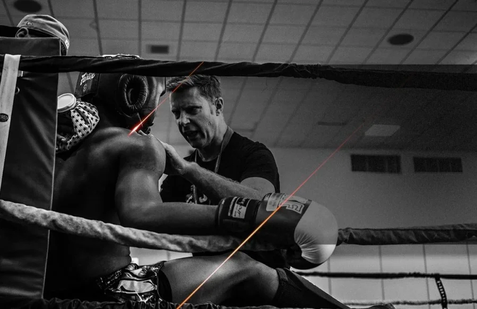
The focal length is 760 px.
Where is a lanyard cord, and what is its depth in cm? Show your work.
Location: (217, 162)
Endpoints: (193, 202), (230, 128)
Apparent size = √((230 - 193)² + (202 - 128)²) = 83 px
Physical size ≈ 29.3 cm
Distance = focal length × physical size / apparent size = 760 × 29.3 / 83 = 268.3 cm
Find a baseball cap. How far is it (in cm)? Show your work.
Location: (47, 28)
Endpoints: (24, 17), (69, 39)
Apparent size = √((69 - 24)² + (39 - 17)²) = 50 px
Physical size ≈ 16.5 cm
Distance = focal length × physical size / apparent size = 760 × 16.5 / 50 = 250.8 cm
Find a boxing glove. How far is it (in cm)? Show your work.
Location: (284, 226)
Endpoints: (218, 206), (336, 241)
Apparent size = √((336 - 218)² + (241 - 206)²) = 123 px
Physical size ≈ 29.1 cm
Distance = focal length × physical size / apparent size = 760 × 29.1 / 123 = 179.8 cm
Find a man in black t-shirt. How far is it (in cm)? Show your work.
Location: (215, 156)
Endpoints: (176, 78), (274, 267)
Apparent size = √((274 - 176)² + (267 - 78)²) = 213 px
Physical size ≈ 70.4 cm
Distance = focal length × physical size / apparent size = 760 × 70.4 / 213 = 251.2 cm
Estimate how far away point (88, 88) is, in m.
2.16
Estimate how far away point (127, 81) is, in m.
2.10
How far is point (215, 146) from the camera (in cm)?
267.5
